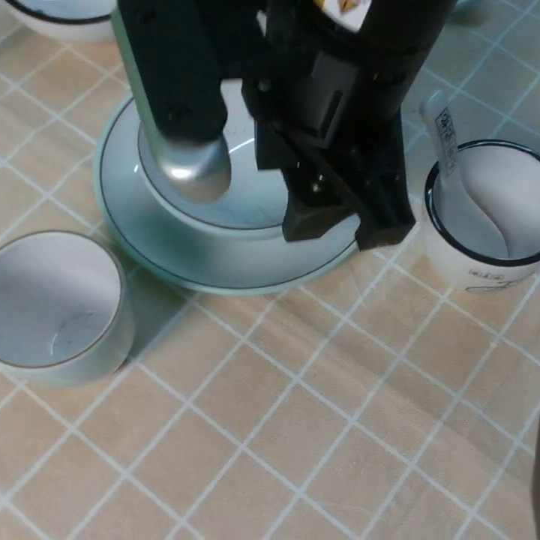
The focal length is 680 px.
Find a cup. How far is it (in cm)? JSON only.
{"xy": [45, 307], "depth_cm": 37.2}
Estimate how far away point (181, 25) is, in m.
0.237
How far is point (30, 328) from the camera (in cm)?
36.5
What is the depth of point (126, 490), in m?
0.355
